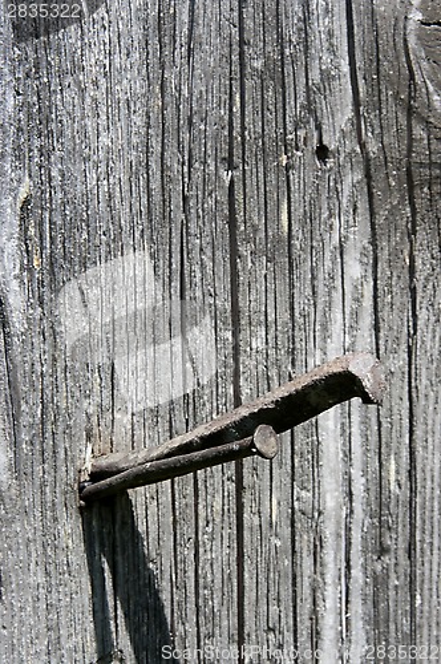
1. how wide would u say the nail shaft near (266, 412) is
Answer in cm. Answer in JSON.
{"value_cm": 0.8}
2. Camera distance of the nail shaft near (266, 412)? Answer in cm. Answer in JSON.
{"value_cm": 29.8}
